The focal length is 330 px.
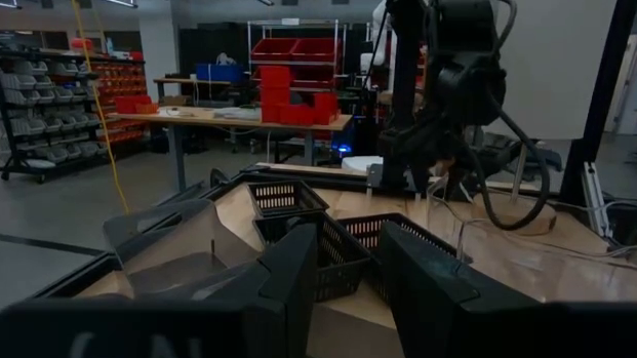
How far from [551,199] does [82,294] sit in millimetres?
847

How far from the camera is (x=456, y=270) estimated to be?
71 millimetres

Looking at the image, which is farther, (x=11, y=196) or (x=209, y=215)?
(x=11, y=196)

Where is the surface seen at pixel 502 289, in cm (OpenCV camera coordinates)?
(3.6, 2.1, 6.3)

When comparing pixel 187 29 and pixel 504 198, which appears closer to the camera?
pixel 504 198

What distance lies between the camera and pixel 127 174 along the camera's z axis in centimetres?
356.5

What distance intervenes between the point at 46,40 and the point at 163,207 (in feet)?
18.710

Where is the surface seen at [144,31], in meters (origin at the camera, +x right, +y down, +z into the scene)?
(-2.664, -2.258, 5.086)

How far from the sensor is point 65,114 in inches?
151.32

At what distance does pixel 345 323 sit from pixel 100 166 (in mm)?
4360

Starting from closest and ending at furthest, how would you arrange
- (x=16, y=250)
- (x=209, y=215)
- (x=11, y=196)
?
1. (x=209, y=215)
2. (x=16, y=250)
3. (x=11, y=196)

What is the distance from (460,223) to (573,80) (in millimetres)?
293

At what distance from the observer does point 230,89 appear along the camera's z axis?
4.267 m

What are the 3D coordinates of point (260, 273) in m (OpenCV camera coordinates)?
(-0.012, 0.020, 0.069)

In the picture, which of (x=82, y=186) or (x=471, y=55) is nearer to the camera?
(x=471, y=55)

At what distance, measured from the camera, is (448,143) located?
40.1 centimetres

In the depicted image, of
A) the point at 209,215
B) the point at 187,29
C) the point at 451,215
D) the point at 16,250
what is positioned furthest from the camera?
the point at 187,29

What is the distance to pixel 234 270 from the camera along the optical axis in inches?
12.32

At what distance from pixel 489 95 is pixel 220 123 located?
229.2 cm

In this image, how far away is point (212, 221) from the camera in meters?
0.483

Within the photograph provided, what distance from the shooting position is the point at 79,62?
3.940 metres

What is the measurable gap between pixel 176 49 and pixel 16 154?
2561 mm

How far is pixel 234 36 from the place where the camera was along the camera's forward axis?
16.121 ft
